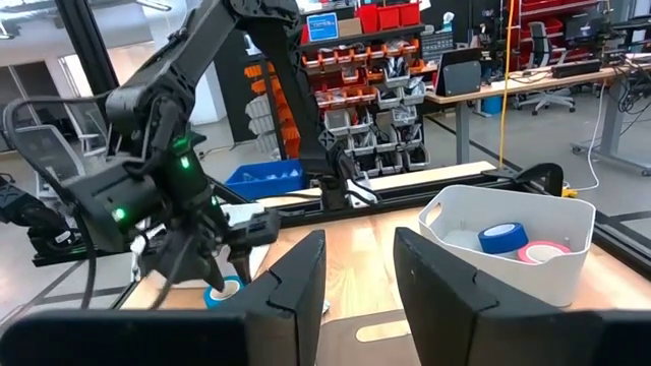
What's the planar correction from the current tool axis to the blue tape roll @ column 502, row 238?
The in-plane displacement from the gripper axis to the blue tape roll @ column 502, row 238 amounts to 233mm right and 173mm down.

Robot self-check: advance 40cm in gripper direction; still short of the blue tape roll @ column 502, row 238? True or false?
false

